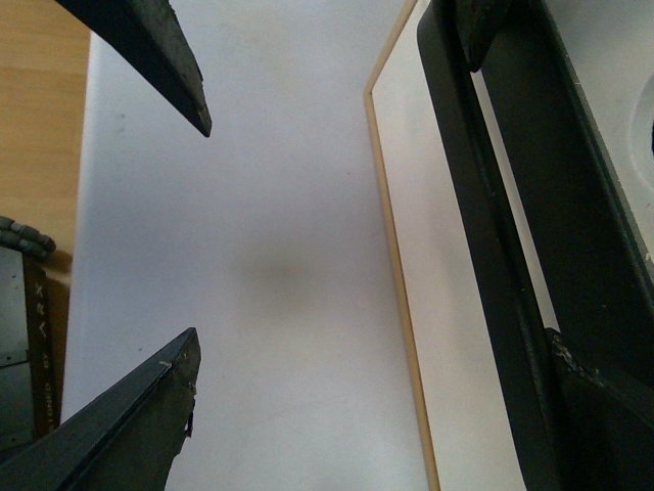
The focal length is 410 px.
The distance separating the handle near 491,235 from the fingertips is 42 millimetres.
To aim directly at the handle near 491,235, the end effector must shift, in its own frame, up.
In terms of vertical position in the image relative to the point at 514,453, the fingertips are further up.
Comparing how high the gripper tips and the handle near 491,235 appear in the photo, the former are lower.
